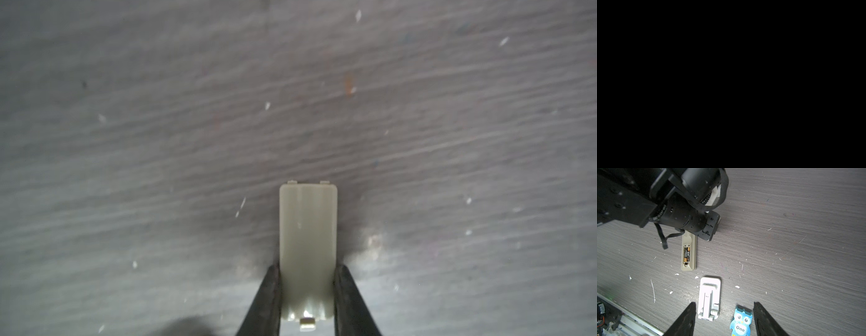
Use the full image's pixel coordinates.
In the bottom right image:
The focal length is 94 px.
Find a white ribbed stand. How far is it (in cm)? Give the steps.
Position in the image: (710, 297)
Endpoints: (698, 297), (720, 299)
Size in the image = sqrt((720 - 698)**2 + (299 - 297)**2) = 22 px
Actual size ~ 6.8 cm
Depth = focal length * actual size / size in the image = 94 * 6.8 / 22 = 29.1 cm
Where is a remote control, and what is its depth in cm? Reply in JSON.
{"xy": [689, 264], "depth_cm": 30.3}
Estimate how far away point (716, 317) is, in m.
0.275
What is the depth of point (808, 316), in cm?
24.1
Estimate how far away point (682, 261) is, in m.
0.315
